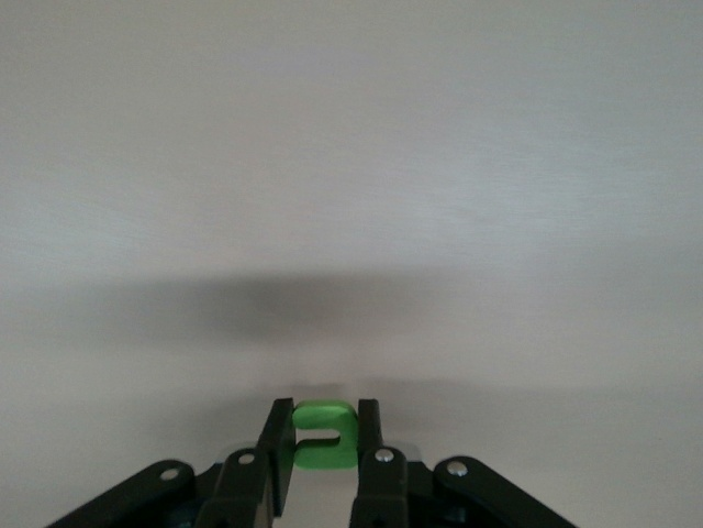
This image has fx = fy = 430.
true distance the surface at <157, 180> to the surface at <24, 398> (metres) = 0.124
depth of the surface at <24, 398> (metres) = 0.203
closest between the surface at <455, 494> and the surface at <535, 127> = surface at <455, 494>
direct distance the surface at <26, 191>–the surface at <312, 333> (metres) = 0.151
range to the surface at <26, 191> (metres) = 0.199
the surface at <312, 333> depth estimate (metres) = 0.192
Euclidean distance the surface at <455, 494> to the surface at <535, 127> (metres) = 0.150
